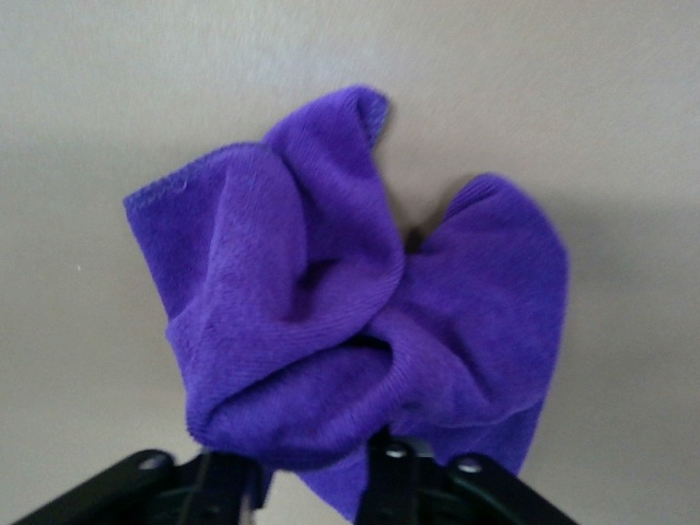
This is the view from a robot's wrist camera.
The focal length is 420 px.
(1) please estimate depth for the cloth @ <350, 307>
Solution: 13.4 cm.
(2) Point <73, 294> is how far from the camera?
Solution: 20.0 cm.
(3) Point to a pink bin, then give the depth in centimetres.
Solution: No pink bin in view, so I can't say.
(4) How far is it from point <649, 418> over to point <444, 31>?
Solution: 18.2 cm.
